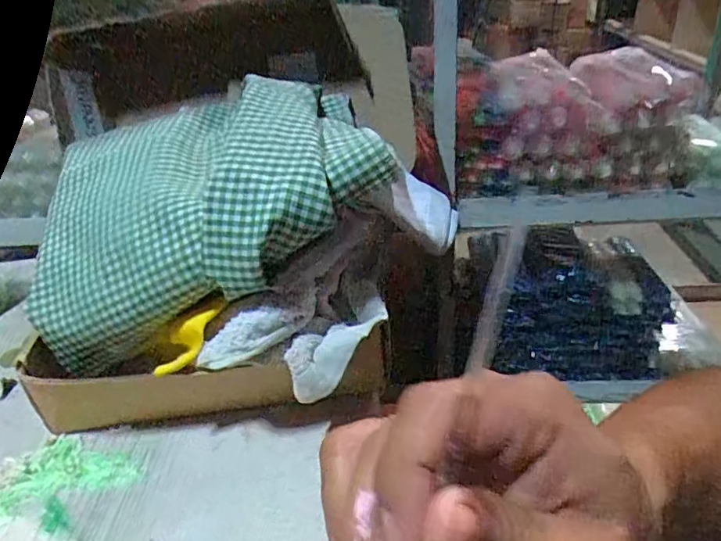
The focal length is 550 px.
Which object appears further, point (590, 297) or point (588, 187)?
point (590, 297)

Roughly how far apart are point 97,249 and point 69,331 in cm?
6.2

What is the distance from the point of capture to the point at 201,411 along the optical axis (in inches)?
16.55

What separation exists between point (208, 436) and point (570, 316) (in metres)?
0.545

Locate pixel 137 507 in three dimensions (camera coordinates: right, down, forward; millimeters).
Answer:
(-148, 157, 362)

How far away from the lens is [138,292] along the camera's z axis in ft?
1.224

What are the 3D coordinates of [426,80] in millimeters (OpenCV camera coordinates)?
(75, -217, 625)

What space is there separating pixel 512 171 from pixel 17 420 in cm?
57.6

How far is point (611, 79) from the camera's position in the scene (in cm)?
62.2

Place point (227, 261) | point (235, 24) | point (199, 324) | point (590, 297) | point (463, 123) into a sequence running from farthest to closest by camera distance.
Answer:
point (590, 297) > point (463, 123) > point (235, 24) > point (199, 324) > point (227, 261)

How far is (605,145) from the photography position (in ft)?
2.127

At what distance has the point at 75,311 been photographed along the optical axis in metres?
0.392

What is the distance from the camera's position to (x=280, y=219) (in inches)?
12.91

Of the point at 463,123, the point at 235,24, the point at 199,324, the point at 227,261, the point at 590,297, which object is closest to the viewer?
the point at 227,261

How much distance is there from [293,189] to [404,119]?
0.374m

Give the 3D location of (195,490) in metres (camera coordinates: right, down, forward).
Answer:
(-0.112, 0.149, 0.370)

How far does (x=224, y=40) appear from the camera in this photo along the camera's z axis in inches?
23.36

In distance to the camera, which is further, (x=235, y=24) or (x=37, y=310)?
(x=235, y=24)

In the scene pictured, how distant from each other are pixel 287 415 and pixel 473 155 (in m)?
0.397

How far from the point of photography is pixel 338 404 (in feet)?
1.373

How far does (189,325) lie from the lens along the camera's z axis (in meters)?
0.384

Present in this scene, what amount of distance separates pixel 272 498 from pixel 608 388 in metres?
0.634

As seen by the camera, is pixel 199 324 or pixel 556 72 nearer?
pixel 199 324
